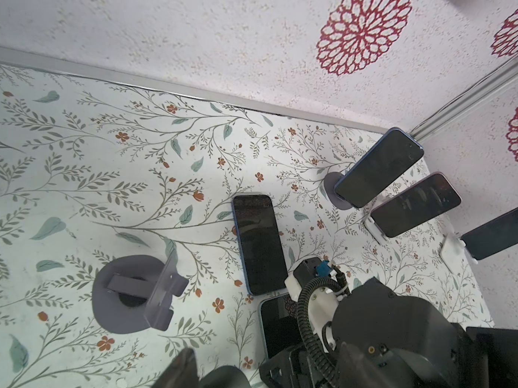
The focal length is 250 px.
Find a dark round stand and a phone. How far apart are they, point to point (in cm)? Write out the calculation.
Dark round stand: at (328, 179), depth ≈ 52.6 cm
Phone: at (395, 152), depth ≈ 40.2 cm
Gap in the image plane ≈ 8.4 cm
Depth gap = 52.6 - 40.2 = 12.4 cm
Total distance = sqrt(gap in the image plane^2 + depth gap^2) = sqrt(8.4^2 + 12.4^2) = 15.0 cm
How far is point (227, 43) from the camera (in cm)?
41.3
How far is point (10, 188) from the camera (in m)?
0.27
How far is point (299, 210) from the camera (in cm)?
45.8
